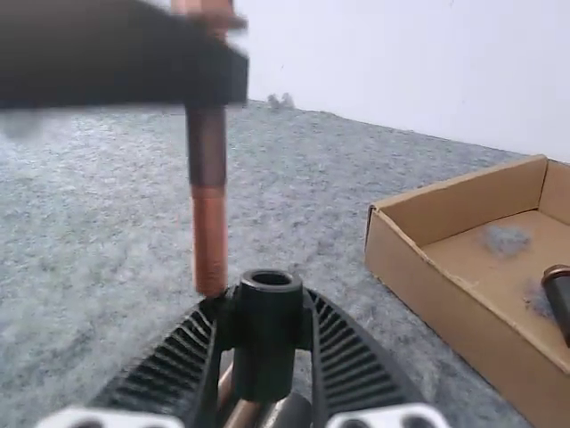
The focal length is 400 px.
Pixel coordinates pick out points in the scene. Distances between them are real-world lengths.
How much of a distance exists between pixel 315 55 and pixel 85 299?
0.357m

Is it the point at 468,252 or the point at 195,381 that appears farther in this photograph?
the point at 468,252

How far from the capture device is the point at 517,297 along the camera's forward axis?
8.40 inches

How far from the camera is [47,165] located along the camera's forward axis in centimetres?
36.7

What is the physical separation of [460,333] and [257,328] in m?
0.109

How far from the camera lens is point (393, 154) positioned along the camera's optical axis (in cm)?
37.5

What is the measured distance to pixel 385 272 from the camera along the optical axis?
0.214 metres

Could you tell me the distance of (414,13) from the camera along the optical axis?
378 mm

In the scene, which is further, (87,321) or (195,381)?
(87,321)

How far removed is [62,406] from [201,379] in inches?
4.77

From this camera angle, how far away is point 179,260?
0.248 meters

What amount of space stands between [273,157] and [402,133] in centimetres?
14.5

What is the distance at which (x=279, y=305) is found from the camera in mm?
107

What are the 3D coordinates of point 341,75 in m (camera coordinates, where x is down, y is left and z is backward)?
(-0.155, -0.053, -0.450)

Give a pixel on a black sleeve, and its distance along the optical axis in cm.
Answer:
(265, 352), 11.0 cm

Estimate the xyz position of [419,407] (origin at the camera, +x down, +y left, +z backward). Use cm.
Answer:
(3.6, -2.3, -7.5)

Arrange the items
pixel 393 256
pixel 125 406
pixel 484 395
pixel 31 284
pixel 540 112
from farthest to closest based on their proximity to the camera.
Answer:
pixel 540 112, pixel 31 284, pixel 393 256, pixel 484 395, pixel 125 406

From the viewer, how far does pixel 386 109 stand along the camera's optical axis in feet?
1.426
